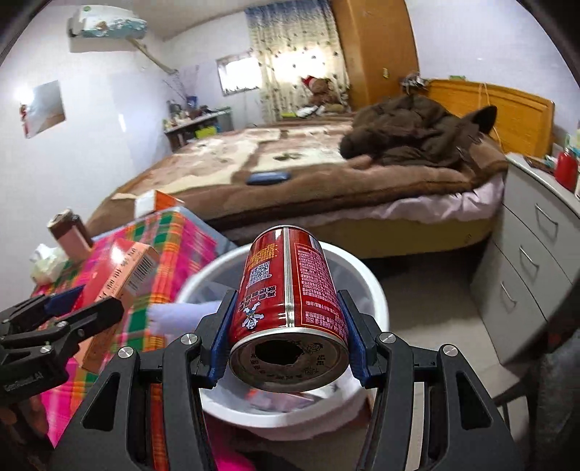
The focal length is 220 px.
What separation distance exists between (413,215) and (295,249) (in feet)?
1.783

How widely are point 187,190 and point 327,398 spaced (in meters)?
0.792

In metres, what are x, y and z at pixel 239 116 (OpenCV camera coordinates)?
(-0.543, -1.529, 2.394)

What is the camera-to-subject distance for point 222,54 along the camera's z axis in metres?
1.912

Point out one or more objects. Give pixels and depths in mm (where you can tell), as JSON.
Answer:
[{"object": "red drink can", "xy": [286, 304], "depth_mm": 82}, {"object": "grey drawer cabinet", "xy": [533, 261]}, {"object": "white trash bin", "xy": [373, 290], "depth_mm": 217}, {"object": "orange-white box", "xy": [156, 201], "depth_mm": 510}]

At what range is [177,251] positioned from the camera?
0.374 meters

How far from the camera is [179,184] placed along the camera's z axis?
2.725 feet

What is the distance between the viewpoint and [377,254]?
0.618 m

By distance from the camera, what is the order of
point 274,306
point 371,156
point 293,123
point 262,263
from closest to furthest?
point 274,306 < point 262,263 < point 371,156 < point 293,123

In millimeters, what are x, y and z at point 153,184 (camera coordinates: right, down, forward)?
(-620, -266, 906)

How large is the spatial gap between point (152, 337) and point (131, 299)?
0.400ft

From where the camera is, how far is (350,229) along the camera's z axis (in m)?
0.576

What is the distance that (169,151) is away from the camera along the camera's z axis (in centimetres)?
225.1

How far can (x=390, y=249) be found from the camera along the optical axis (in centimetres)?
60.0

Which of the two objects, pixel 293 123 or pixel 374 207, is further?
pixel 293 123

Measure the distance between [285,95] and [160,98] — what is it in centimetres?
149.7

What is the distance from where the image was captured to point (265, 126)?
1653mm

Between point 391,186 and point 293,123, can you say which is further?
point 293,123
